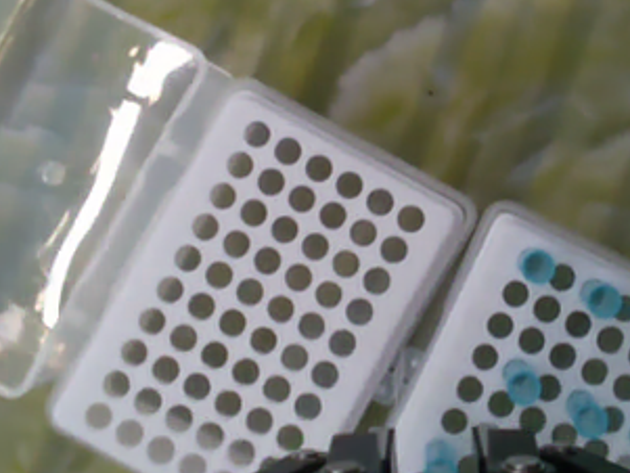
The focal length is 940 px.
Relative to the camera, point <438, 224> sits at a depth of 0.280 m.
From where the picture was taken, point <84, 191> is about 0.350 m away.
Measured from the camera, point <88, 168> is 0.349 m away.
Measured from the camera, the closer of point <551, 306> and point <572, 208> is point <551, 306>.
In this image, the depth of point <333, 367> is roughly 0.289 m.
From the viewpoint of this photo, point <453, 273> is 0.297 m away.
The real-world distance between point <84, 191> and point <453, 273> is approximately 0.137 m.
